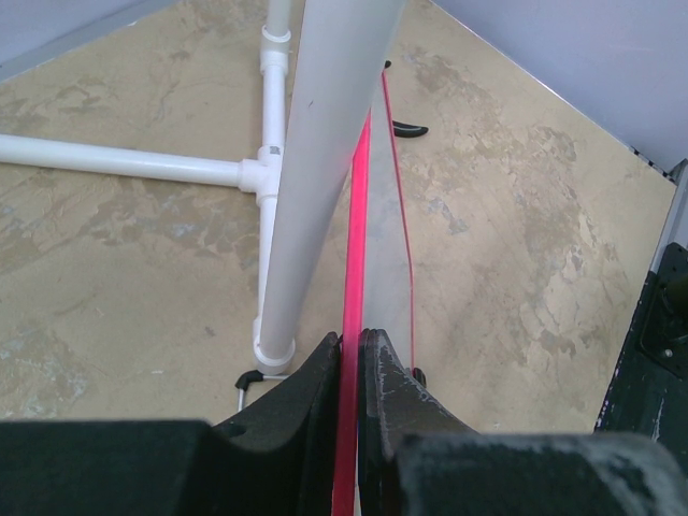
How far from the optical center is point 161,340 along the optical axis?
41.2cm

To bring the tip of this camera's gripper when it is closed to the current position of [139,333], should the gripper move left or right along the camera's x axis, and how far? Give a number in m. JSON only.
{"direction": "left", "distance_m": 0.180}

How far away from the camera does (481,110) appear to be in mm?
657

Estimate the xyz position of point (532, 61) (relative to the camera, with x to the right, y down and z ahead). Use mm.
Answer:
(326, -339, 770)

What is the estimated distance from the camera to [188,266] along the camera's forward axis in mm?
449

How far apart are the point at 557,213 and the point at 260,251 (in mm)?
400

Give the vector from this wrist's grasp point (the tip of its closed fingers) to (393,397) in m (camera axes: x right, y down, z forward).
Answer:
(0.005, 0.002, -0.058)

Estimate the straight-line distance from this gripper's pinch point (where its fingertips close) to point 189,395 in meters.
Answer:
0.296

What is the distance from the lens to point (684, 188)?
68.7 centimetres

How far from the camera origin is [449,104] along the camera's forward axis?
25.39 inches

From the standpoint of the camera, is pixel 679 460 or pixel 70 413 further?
pixel 679 460

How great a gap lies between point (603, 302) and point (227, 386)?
0.451m

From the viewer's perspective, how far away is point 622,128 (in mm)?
747

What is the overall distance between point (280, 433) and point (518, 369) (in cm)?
46.3

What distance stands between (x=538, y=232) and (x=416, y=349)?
24.4cm

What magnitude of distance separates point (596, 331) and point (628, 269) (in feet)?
0.403

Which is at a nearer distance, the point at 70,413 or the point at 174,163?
the point at 70,413

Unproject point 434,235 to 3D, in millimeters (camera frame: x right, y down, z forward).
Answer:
(107, -26, 534)

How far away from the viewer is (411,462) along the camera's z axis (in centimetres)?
3.2

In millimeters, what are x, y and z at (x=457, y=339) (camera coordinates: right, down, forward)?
(120, 86, 479)

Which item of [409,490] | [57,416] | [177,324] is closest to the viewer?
[409,490]

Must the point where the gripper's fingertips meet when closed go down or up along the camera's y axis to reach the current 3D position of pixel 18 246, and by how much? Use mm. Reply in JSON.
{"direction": "up", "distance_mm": 35}

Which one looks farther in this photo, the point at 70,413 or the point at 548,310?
the point at 548,310

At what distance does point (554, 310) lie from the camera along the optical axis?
0.527 m

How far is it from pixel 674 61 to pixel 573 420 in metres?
0.547

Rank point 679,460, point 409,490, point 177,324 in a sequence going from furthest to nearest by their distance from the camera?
point 679,460 → point 177,324 → point 409,490

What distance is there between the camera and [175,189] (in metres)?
0.483
